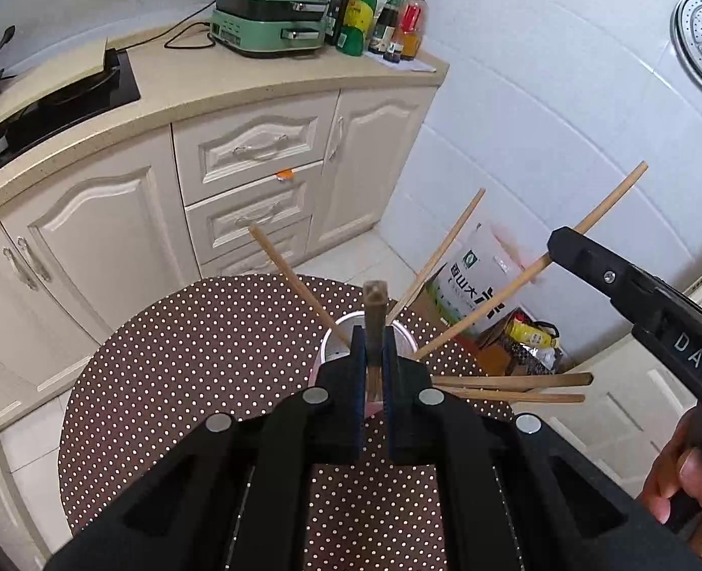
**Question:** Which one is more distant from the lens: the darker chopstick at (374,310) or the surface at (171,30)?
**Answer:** The farther one is the surface at (171,30).

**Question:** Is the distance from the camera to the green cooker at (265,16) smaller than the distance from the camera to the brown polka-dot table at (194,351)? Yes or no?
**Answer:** No.

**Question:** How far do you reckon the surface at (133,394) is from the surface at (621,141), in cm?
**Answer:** Estimated: 105.6 cm.

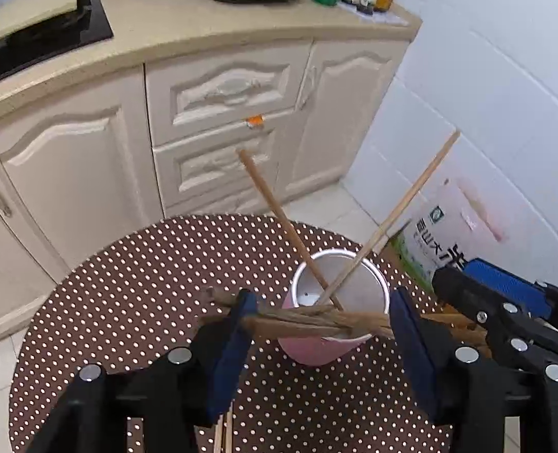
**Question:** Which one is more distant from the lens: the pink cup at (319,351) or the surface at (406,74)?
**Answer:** The farther one is the surface at (406,74).

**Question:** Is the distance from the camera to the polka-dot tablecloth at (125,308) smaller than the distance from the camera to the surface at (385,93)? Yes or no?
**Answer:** Yes.

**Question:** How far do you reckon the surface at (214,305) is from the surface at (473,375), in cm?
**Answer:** Estimated: 28.6 cm.

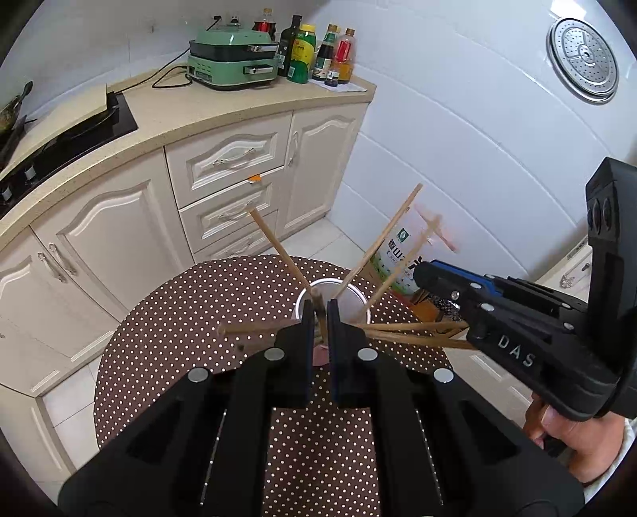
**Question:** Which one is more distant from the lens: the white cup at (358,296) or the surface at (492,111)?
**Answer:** The farther one is the surface at (492,111).

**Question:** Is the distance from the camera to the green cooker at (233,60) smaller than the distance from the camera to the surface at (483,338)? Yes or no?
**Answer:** No.

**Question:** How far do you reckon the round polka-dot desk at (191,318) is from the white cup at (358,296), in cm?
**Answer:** Estimated: 23.1 cm.

